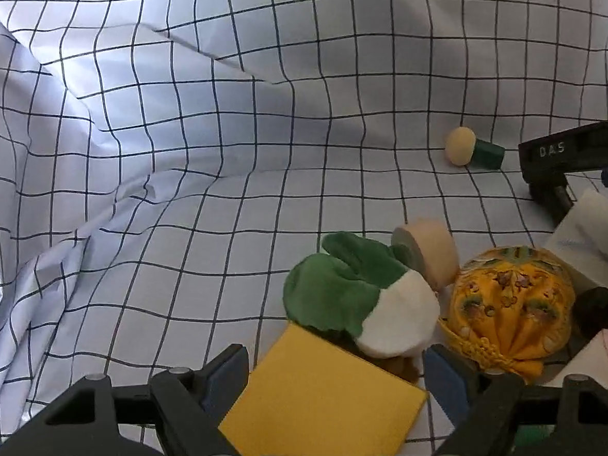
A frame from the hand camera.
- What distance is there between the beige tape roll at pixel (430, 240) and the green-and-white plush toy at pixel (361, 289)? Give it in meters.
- 0.06m.
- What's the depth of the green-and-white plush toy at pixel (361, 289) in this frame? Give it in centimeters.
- 20cm.
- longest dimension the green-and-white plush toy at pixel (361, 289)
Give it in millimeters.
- 82mm.
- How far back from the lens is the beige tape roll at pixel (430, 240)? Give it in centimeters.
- 23cm.
